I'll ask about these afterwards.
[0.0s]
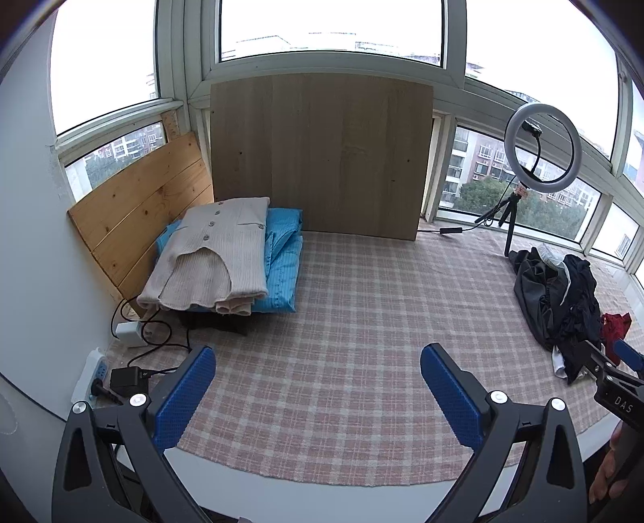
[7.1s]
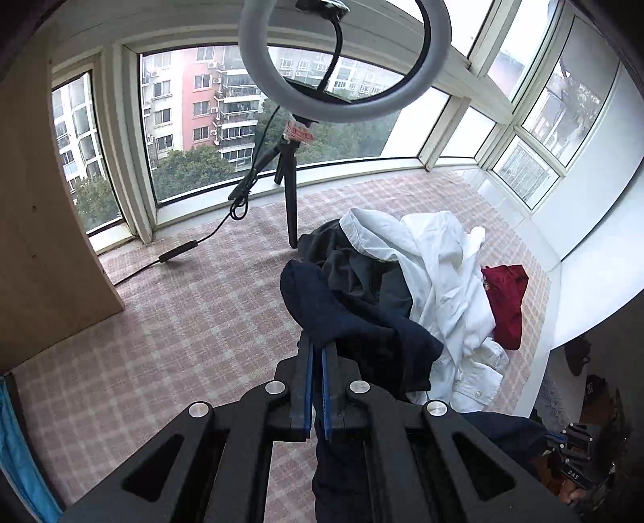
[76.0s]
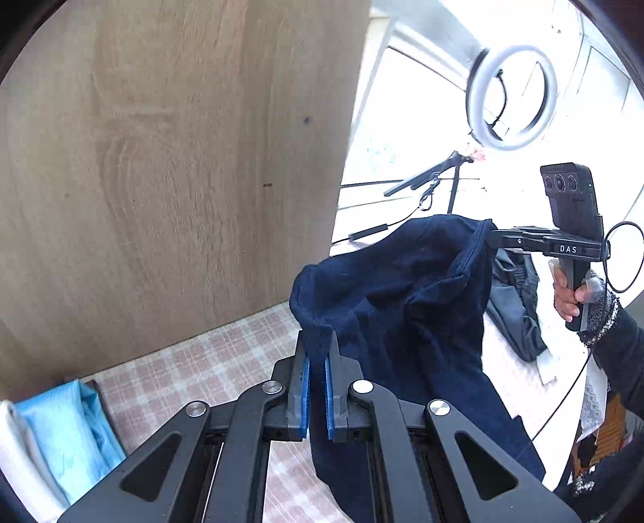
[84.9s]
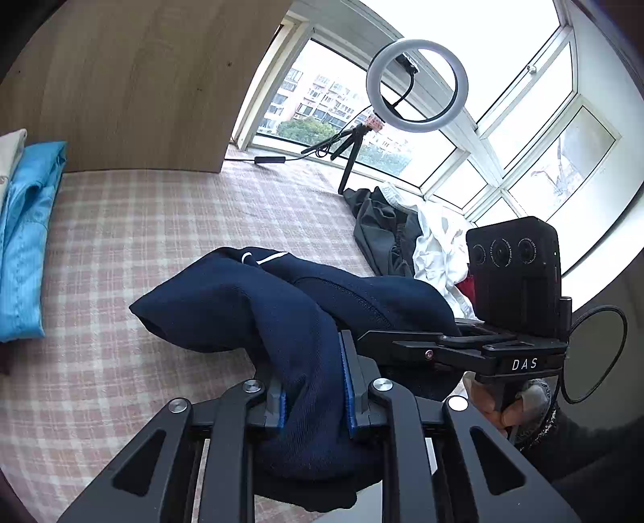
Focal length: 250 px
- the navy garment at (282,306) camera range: 4 inches.
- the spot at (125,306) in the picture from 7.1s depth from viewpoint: 11 inches.
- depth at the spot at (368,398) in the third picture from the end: 3 inches.
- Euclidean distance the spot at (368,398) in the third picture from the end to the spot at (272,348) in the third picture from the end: 11 inches.
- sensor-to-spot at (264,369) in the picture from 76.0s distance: 10 inches.
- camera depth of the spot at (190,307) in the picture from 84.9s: 5 inches.
